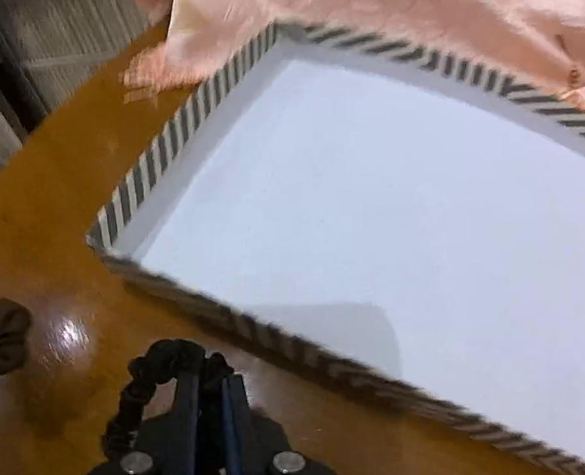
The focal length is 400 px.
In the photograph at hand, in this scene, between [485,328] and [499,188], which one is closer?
[485,328]

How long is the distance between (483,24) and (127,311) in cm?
34.7

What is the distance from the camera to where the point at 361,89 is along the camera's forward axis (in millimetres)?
277

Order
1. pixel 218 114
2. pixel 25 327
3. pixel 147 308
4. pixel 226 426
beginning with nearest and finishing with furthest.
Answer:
pixel 226 426 < pixel 25 327 < pixel 147 308 < pixel 218 114

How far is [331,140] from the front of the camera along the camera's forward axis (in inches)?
9.72

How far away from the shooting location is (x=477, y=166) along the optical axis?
0.232 m

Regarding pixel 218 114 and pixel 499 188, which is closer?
pixel 499 188

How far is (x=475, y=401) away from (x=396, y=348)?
4.6cm

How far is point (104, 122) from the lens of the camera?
289 mm

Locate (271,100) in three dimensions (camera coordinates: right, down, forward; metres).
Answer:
(-0.012, -0.099, 0.274)

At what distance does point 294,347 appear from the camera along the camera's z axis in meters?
0.147

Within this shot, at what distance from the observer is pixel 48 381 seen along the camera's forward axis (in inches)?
6.47

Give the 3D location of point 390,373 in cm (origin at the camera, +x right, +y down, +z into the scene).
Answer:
(4.6, 5.8, 16.4)

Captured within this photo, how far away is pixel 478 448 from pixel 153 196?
20.7cm

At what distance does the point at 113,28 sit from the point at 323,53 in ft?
2.434

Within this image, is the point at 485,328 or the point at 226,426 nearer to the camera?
the point at 226,426

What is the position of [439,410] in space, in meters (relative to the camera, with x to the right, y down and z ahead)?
(0.057, 0.060, 0.128)

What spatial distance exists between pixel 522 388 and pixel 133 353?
0.191m

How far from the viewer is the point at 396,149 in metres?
0.241

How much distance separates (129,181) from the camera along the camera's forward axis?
0.616 ft

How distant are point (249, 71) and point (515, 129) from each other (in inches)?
7.83

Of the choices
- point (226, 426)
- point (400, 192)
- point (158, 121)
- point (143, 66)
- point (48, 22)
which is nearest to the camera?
point (226, 426)

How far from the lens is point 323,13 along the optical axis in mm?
324
